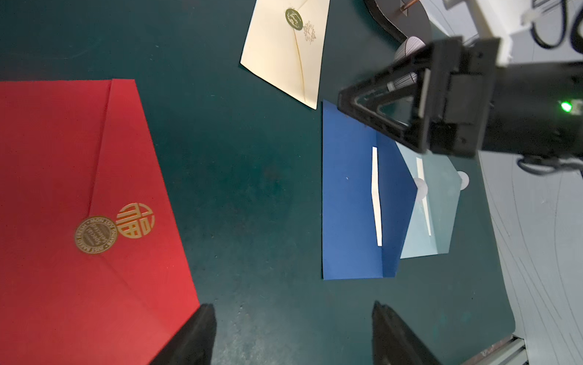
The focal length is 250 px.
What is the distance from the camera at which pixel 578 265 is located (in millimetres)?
500

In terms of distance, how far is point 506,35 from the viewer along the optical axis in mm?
168

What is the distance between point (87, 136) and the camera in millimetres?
191

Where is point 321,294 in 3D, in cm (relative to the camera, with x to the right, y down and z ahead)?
(3.4, 11.8, 28.1)

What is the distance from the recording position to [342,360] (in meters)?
0.28

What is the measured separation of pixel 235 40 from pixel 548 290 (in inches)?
30.27

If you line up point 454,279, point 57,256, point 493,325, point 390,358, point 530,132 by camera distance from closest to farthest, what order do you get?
point 390,358 → point 530,132 → point 57,256 → point 454,279 → point 493,325

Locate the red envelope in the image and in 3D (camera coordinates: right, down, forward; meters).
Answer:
(61,195), at (-0.161, 0.009, 0.177)

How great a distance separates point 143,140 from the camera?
0.695 ft

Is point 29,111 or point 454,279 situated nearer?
point 29,111

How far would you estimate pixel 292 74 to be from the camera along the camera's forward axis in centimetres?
32.1

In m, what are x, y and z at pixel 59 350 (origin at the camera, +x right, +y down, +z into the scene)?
(-0.148, 0.100, 0.162)

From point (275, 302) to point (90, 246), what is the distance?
161 millimetres

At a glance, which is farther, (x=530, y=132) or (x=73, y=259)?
(x=73, y=259)

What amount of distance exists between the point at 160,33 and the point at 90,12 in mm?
52

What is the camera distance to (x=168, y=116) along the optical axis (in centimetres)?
22.7

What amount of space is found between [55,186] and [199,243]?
4.19 inches

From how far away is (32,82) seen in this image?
17.9 centimetres
